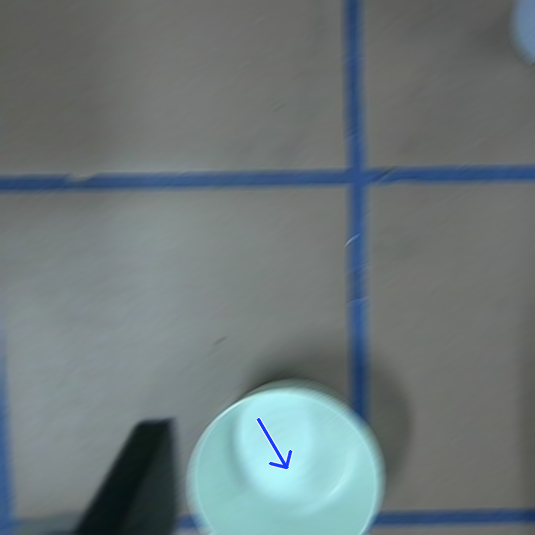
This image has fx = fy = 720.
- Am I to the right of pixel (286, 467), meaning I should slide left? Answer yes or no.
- yes
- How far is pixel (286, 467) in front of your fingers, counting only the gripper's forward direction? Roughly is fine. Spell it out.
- thirty-one centimetres
